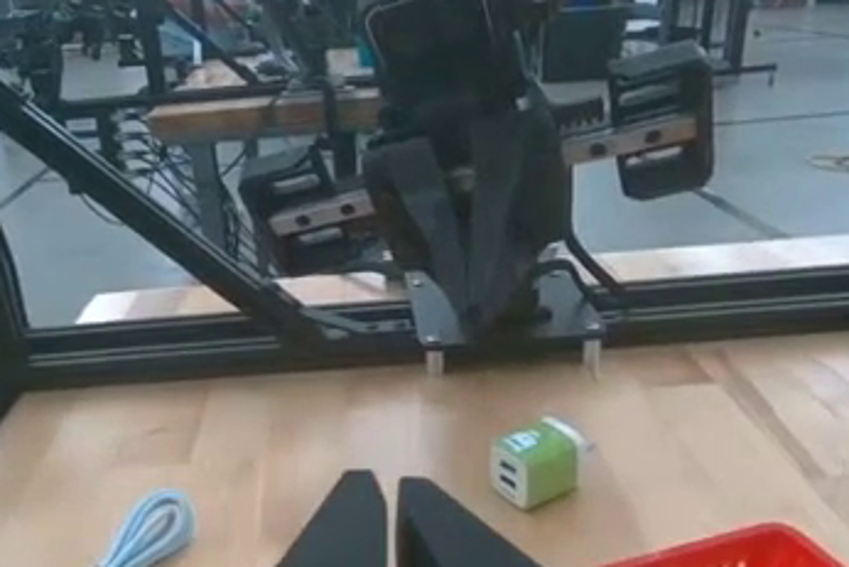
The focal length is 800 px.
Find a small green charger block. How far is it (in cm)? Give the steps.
Location: (533, 455)
Opposite edges: (494, 483), (586, 442)
Size in pixels = sqrt((586 - 494)^2 + (483 - 442)^2) = 101 px
Real size: about 5.1 cm
Depth = focal length * real size / size in pixels = 800 * 5.1 / 101 = 40.4 cm
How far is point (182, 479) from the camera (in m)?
0.46
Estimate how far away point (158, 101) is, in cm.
182.8
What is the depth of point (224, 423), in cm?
51.5
